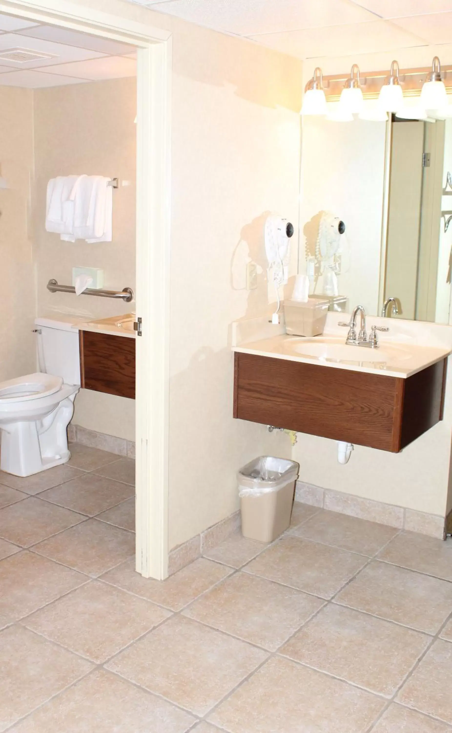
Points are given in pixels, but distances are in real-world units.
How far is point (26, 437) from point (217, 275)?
5.19 feet

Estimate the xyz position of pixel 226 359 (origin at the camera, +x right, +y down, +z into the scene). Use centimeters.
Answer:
(0, -3, 299)

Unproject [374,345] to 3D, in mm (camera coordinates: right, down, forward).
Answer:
(622, -90, 3023)

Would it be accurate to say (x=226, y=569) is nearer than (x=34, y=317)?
Yes

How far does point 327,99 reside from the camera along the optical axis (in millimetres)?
3197

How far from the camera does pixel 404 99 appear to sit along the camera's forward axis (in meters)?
2.96

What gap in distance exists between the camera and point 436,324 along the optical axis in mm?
3021

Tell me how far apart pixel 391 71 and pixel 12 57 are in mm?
1612

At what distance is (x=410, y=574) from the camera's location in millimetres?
2861

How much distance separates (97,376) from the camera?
375cm

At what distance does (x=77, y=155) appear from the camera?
153 inches

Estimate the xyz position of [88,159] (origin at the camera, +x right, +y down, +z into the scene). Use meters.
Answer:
(-0.74, -1.11, 3.86)

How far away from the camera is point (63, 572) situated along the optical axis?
9.27ft

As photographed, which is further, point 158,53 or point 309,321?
point 309,321

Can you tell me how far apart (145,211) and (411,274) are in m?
1.20

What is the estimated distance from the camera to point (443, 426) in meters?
3.10

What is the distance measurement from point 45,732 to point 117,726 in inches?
7.7

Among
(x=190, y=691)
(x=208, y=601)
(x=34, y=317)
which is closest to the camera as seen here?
(x=190, y=691)

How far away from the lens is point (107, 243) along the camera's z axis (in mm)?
3867

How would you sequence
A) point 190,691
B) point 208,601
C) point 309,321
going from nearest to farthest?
1. point 190,691
2. point 208,601
3. point 309,321

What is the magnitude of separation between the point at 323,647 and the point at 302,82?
236cm

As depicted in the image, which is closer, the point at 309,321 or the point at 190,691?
the point at 190,691

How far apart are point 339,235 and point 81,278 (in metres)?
1.46
